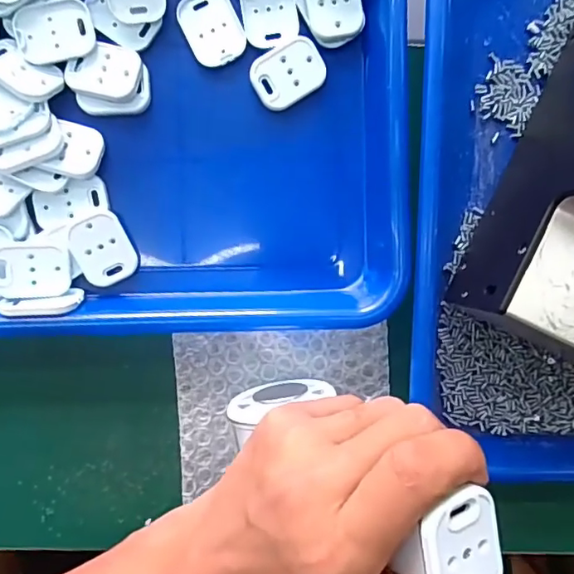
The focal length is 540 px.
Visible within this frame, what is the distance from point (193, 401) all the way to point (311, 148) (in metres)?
0.160

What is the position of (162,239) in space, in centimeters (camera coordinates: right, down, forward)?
(-7.0, -2.7, 30.6)

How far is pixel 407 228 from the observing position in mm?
287

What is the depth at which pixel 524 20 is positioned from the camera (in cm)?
30.4

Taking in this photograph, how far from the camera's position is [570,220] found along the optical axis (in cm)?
22.9

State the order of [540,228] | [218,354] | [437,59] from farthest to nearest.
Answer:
[218,354], [437,59], [540,228]

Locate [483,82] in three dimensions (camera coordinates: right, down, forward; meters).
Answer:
(0.111, -0.116, 0.304)

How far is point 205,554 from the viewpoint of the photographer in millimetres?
223

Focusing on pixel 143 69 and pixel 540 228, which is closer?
pixel 540 228

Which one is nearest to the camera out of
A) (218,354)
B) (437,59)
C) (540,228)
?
(540,228)

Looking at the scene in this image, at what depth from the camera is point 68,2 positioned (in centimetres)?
28.3

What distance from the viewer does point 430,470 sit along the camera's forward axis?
16.8cm

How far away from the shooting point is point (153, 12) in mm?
289

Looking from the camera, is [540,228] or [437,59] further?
[437,59]

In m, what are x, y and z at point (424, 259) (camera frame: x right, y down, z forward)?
(0.073, -0.015, 0.288)

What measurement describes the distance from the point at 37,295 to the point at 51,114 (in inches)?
3.83

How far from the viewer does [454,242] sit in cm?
31.1

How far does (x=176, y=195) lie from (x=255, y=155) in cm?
5.0

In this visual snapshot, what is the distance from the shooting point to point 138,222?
307 mm

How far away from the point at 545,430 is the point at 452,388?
6.1 cm

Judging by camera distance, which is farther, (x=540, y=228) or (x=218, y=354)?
(x=218, y=354)

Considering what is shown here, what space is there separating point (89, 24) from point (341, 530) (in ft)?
0.900

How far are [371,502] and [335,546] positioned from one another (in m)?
0.019
